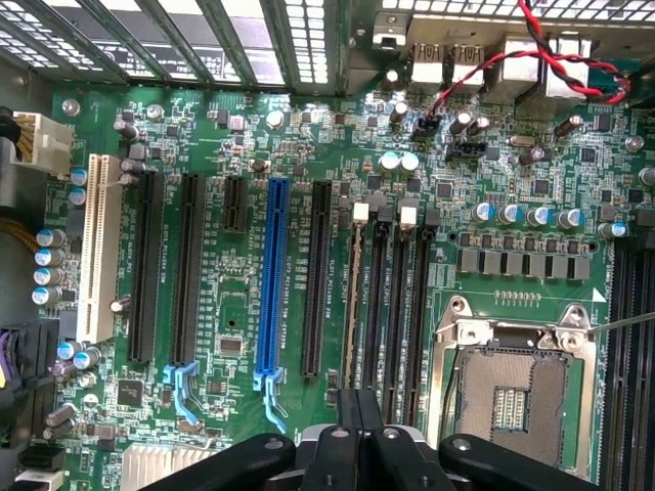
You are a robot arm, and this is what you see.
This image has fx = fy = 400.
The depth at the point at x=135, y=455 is 18.7cm.
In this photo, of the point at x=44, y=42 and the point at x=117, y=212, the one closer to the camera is the point at x=44, y=42.
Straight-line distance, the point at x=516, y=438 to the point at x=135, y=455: 18.0cm.
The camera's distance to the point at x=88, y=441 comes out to 19.5cm.
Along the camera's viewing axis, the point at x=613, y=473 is 18.8cm out.
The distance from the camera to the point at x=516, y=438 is 18.9cm.
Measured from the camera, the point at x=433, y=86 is 18.1cm away.
